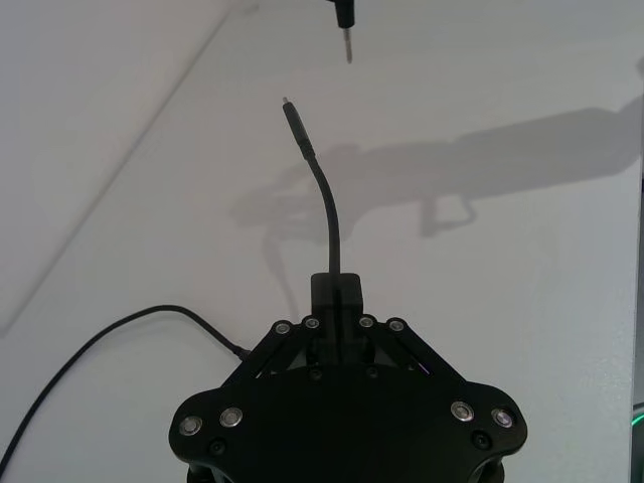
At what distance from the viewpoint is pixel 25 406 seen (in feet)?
1.047

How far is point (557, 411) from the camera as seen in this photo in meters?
0.213

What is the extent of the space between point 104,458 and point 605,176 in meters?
0.410

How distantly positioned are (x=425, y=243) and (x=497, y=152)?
9.9 centimetres

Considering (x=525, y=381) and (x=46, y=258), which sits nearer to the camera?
(x=525, y=381)

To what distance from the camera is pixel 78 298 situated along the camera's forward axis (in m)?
0.374

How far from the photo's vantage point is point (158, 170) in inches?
18.13

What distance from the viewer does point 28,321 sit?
372mm

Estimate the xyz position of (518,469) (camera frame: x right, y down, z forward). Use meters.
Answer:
(0.103, 0.118, 0.204)

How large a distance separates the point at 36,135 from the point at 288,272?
330 mm

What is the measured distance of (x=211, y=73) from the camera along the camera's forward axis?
0.560 metres

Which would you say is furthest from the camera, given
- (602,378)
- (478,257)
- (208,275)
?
(208,275)

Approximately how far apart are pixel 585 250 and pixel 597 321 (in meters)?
0.048

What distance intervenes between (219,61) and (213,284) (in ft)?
1.260

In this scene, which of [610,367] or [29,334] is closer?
[610,367]

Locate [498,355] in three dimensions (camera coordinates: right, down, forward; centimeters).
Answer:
(10.6, 6.7, 23.5)

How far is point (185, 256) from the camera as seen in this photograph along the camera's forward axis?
1.195 feet

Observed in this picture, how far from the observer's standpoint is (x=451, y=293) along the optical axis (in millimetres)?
264

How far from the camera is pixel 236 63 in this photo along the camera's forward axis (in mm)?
553

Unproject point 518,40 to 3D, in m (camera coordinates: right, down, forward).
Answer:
(0.200, -0.205, 0.396)

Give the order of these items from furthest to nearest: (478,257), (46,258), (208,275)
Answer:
(46,258)
(208,275)
(478,257)

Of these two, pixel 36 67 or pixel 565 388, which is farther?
pixel 36 67

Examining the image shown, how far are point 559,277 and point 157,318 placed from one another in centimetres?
31.1
